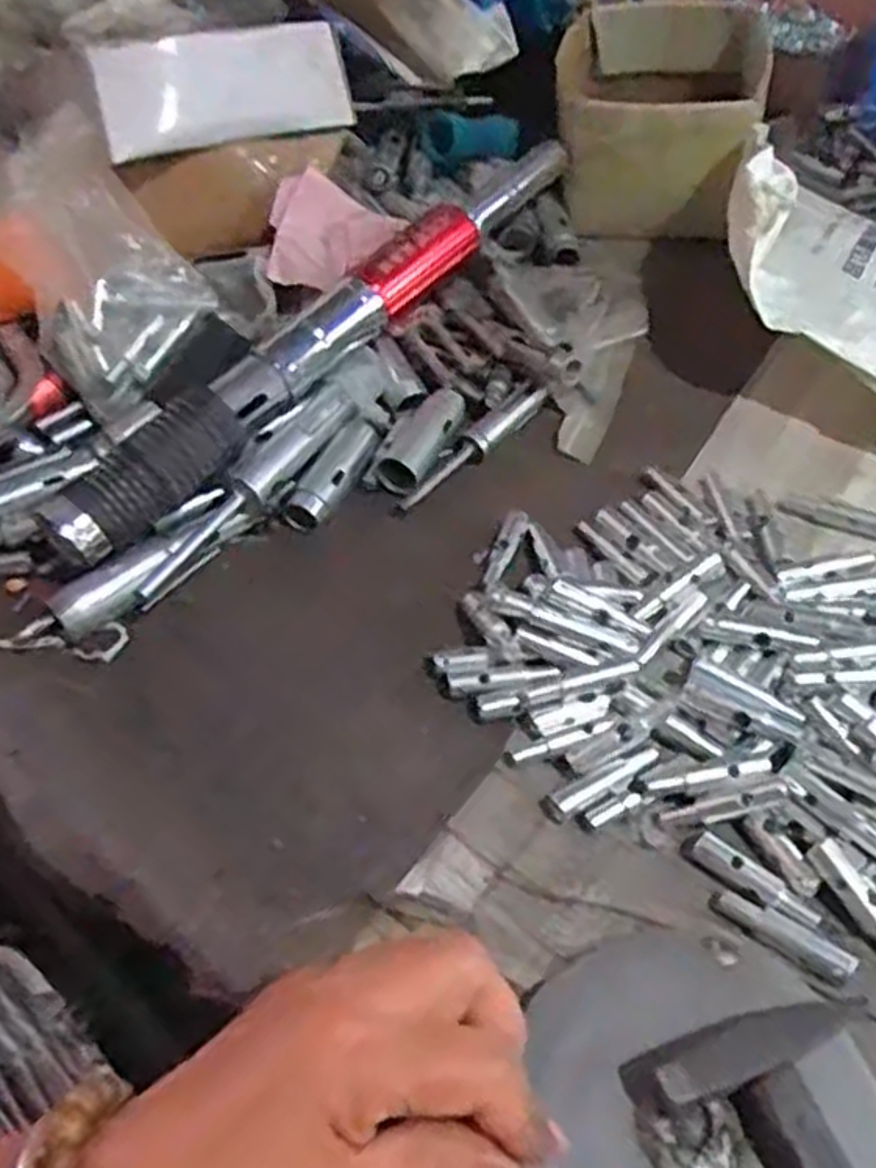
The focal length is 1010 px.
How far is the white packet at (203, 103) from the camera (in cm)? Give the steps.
Endpoints: (99, 106), (343, 68)
Real size: about 14.0 cm
Size in the image = sqrt((343 - 99)^2 + (106 - 68)^2) = 247 px
Distance = focal length * real size / size in the image = 1010 * 14.0 / 247 = 57.2 cm
